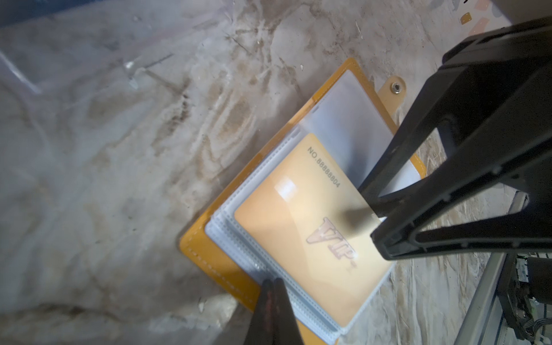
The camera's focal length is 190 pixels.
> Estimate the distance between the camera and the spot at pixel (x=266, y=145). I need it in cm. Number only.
11.4
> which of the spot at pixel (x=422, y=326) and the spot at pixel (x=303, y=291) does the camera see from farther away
spot at pixel (x=422, y=326)
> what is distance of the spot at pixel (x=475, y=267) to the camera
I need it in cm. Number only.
24.8
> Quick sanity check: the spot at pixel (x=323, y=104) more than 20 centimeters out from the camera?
No.
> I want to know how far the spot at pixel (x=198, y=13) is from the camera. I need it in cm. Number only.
10.8
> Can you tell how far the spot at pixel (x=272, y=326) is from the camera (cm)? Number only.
6.9
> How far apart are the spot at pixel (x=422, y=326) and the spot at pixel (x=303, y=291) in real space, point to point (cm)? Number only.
14.9
